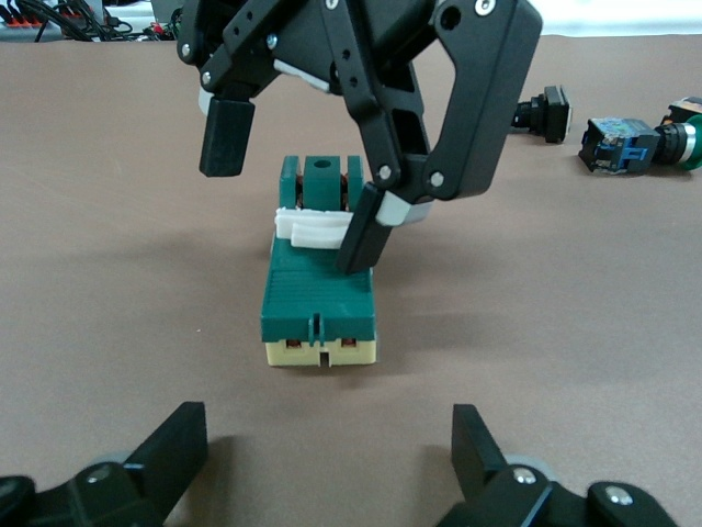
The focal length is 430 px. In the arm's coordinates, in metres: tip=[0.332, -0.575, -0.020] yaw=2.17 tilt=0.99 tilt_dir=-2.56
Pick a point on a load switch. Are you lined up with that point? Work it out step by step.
Load switch: pixel (321, 295)
Going straight down, the gripper lands at: (327, 429)
Offset right in the picture ≈ -0.003 m
Offset up in the picture ≈ 0.033 m
Picture right, in the arm's axes = (cos(yaw), sin(yaw)) = (cos(2.17), sin(2.17)) = (-0.564, 0.826)
Picture up, in the arm's axes = (-sin(yaw), cos(yaw)) = (-0.826, -0.564)
Move = offset right × picture right + offset up × picture up = -0.003 × (-0.564, 0.826) + 0.033 × (-0.826, -0.564) = (-0.026, -0.021) m
Goal = tip + move = (0.332, -0.575) + (-0.026, -0.021) = (0.306, -0.596) m
Distance to move = √((-0.026)² + (-0.021)²) = 0.033 m
Lined up (within 0.02 m)? 0.033 ≥ 0.02, so no
